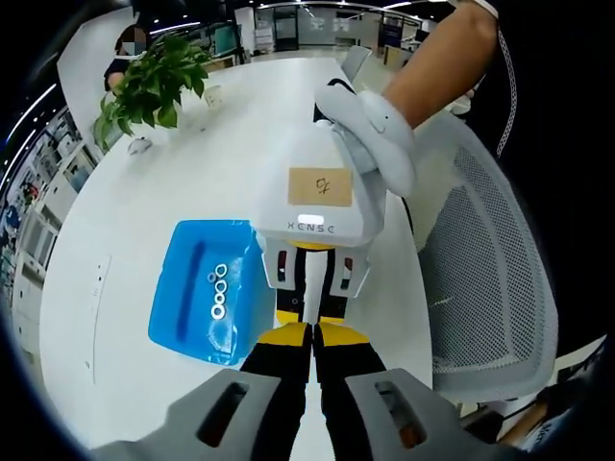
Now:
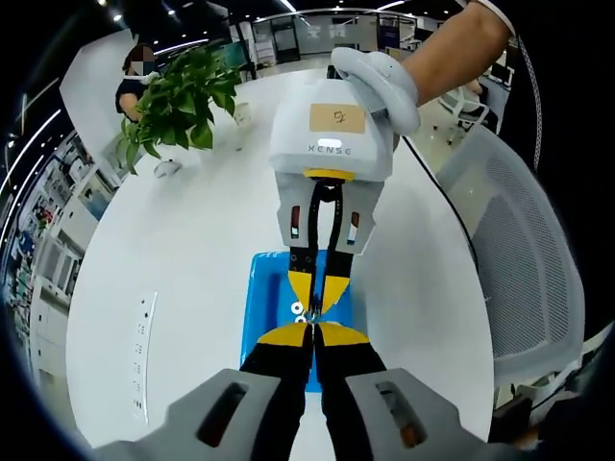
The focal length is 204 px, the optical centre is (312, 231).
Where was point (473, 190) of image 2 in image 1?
[434, 177]
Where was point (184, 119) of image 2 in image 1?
[154, 100]
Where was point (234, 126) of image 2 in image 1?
[205, 107]
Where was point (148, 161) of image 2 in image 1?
[127, 140]
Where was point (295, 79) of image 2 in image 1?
[280, 65]
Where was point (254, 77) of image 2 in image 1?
[242, 62]
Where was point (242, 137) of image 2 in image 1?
[211, 119]
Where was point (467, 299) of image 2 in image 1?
[408, 296]
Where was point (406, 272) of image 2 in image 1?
hidden
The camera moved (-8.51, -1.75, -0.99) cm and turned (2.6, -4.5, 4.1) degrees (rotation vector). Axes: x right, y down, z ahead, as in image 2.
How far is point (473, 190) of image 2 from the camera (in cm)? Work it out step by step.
In image 1: (434, 177)
Lens distortion: too large to triangulate
Estimated depth: about 30.6 cm
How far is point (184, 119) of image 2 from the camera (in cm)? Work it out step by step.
In image 1: (154, 100)
Lens distortion: too large to triangulate
Estimated depth: about 36.5 cm
